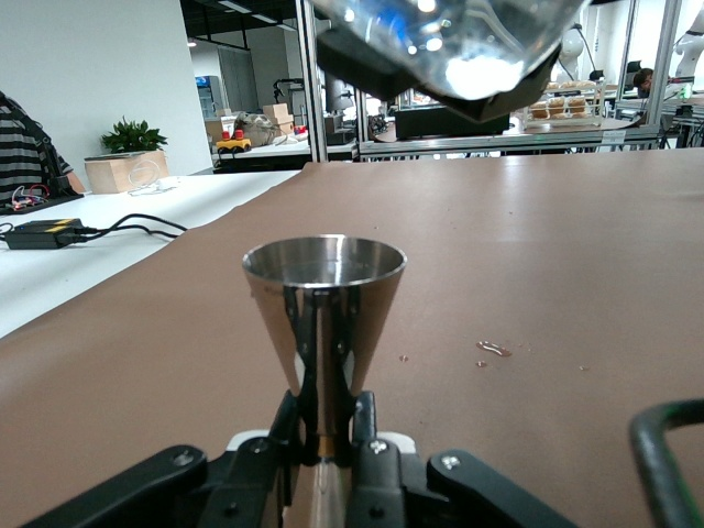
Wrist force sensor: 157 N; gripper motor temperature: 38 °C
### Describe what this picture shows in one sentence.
A black gripper holds a shiny metal cone-shaped cup over a brown-covered table with a few drops of liquid on it, with a clear shiny object above and a workspace with a plant, boxes and equipment in the background.

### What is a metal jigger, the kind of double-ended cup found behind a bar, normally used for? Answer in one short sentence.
It is used to measure liquid when mixing drinks.

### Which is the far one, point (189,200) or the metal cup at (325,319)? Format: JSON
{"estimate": "point (189,200)"}

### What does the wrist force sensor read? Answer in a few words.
157 N

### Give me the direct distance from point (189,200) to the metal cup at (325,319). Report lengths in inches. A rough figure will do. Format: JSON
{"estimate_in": 41}

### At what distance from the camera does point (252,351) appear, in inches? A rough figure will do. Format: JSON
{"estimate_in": 14}

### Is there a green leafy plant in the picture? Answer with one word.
Yes

